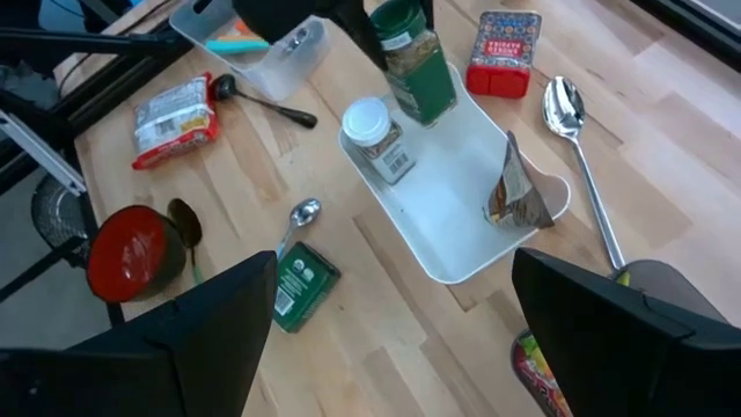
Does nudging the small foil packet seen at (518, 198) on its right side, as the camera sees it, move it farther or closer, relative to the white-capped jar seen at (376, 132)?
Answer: Closer
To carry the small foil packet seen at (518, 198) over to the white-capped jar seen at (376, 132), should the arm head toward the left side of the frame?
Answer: Yes
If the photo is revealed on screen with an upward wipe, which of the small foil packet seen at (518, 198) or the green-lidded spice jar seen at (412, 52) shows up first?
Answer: The small foil packet
